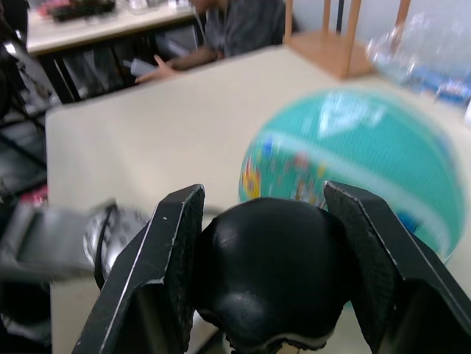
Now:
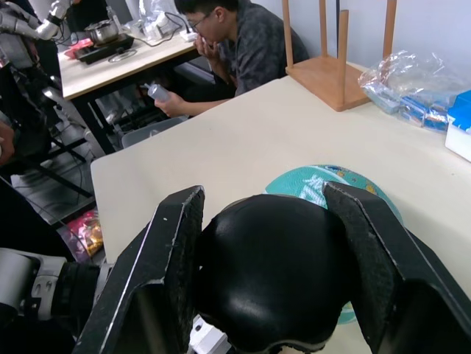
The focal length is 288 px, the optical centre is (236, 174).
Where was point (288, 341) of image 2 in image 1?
on the gripper
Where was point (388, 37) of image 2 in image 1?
[406, 0]
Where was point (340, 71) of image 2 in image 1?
[348, 33]
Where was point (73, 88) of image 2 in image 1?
[39, 44]
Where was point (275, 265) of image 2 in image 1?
on the gripper
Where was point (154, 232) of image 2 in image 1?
on the gripper
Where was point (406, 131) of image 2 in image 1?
[419, 103]
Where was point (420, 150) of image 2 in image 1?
[437, 121]
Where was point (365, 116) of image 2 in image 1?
[372, 87]
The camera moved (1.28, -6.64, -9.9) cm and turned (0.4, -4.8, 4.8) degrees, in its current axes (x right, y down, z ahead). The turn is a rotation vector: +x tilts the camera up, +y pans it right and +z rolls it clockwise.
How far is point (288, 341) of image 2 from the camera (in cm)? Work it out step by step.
In image 1: it moves with the camera, so can't triangulate
Depth by eye: about 6.6 cm
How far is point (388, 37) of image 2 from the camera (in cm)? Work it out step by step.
In image 1: (406, 0)
Lens distortion: small
With the camera's turn undone = (406, 0) rotated by (-0.4, 4.8, -4.8) degrees = (423, -22)
Disparity in y = -22 - 37 = -59 px
Pixels from centre = -22 - 174 = -196 px
Depth = (focal length * move down - pixels from centre * move ahead) / disparity = (288 * (-6.64) - (-196) * (-9.9)) / (-59) = (-1912.32 - 1940.4) / (-59) = -3852.72 / (-59) = 65.3 cm
